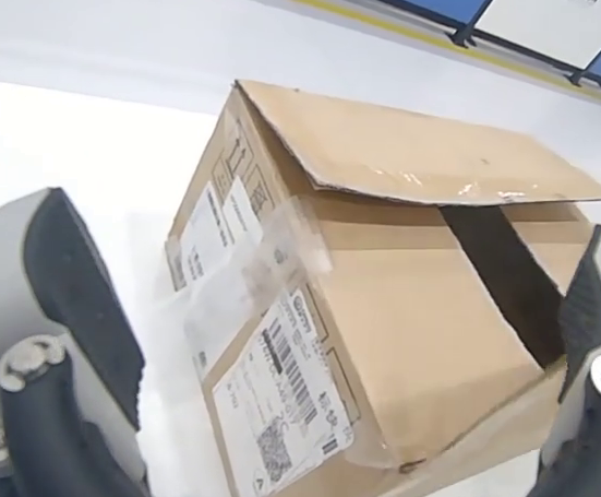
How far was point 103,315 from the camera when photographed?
10.6 cm

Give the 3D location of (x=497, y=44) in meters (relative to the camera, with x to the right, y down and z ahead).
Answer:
(1.437, -1.486, 3.611)

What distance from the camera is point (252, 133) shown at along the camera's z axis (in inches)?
11.86

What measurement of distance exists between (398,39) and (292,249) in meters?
3.002

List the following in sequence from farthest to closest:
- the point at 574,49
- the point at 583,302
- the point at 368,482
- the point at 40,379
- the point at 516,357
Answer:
the point at 574,49
the point at 516,357
the point at 368,482
the point at 583,302
the point at 40,379

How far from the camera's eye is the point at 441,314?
0.875 ft

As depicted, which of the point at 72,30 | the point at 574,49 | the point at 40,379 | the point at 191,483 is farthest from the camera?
the point at 574,49

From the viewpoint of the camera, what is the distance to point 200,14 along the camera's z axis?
7.037 ft

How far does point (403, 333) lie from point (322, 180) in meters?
0.082

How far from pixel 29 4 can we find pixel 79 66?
0.323 metres

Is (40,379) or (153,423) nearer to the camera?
(40,379)

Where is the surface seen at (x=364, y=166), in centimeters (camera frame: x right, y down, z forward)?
(3.7, -4.7, 29.6)

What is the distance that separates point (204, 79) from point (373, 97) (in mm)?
853

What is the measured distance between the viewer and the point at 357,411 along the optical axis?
225 millimetres

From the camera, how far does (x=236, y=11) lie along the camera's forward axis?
2.301 m

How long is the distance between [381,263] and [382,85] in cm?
237.9

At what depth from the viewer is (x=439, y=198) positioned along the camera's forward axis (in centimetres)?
29.8

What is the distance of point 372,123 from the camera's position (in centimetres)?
34.5

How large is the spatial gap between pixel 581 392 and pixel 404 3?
132.96 inches

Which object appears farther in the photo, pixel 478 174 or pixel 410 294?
pixel 478 174

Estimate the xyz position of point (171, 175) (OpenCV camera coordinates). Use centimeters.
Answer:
(-11.8, -6.8, 48.4)

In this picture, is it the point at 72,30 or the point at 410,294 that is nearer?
the point at 410,294

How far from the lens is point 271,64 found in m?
2.151
